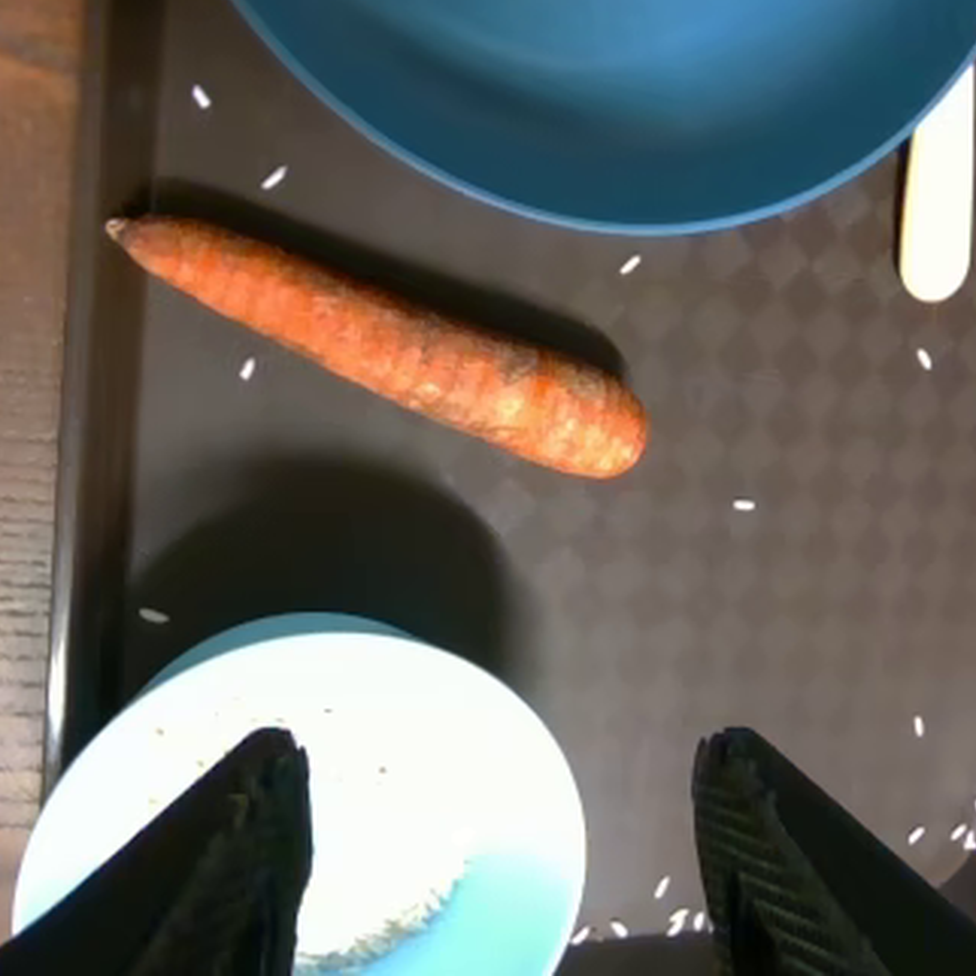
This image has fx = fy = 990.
<question>Is the gripper going to be short of the carrot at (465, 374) even after moving 9.4 centimeters in the direction it points?</question>
<answer>Yes</answer>
<question>What depth does the camera see the small light blue bowl at (641, 56) at?</question>
<answer>Looking through the camera, the small light blue bowl at (641, 56) is about 24.4 centimeters away.</answer>
<question>fingers to the tray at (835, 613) how far</question>
<answer>The straight-line distance between the gripper tips and the tray is 22.0 centimeters.</answer>
